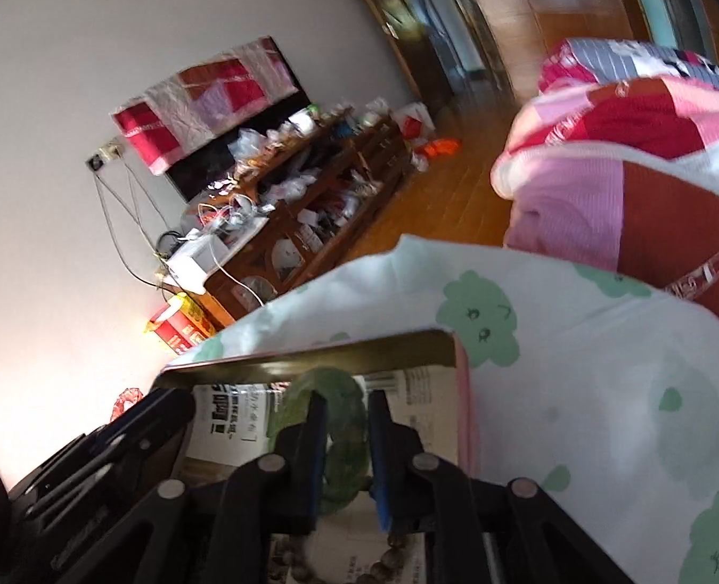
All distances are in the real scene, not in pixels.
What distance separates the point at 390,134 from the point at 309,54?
78.3cm

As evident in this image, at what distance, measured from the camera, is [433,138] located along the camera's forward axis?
221.7 cm

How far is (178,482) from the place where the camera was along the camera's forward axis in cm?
5.9

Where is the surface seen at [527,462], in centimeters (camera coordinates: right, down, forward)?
(7.1, 6.9, 10.8)

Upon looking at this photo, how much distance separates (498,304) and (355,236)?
4.511 feet

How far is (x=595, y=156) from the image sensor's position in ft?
0.90

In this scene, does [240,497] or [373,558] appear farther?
[373,558]

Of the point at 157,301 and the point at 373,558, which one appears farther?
the point at 157,301

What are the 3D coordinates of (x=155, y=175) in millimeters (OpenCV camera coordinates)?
(-784, -474, 1038)

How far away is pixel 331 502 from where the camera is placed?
10.1 cm

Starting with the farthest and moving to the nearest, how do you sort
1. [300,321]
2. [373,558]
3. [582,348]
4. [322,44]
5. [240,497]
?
[322,44]
[300,321]
[582,348]
[373,558]
[240,497]

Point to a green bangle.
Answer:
(331, 396)

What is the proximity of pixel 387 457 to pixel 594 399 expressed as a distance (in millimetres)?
100

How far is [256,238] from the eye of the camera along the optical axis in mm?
1088

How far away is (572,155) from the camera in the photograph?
301mm

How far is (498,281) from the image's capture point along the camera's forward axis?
17.9 centimetres

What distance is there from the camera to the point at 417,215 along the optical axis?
4.909ft

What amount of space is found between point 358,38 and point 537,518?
109.02 inches
